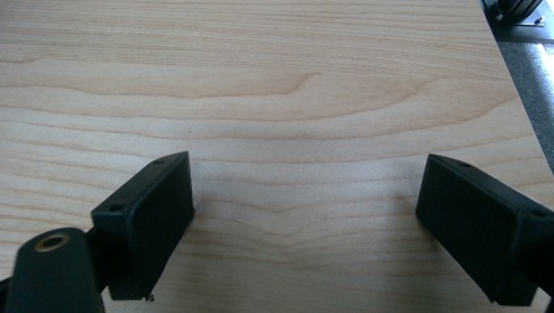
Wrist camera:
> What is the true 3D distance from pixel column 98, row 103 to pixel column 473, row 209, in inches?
5.6 inches
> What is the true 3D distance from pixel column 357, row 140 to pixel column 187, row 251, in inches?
3.0 inches
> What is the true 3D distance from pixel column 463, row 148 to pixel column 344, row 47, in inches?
2.7 inches
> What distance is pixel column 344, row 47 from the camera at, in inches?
5.5 inches
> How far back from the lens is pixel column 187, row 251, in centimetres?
9.7 centimetres
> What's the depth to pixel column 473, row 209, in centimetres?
6.7 centimetres
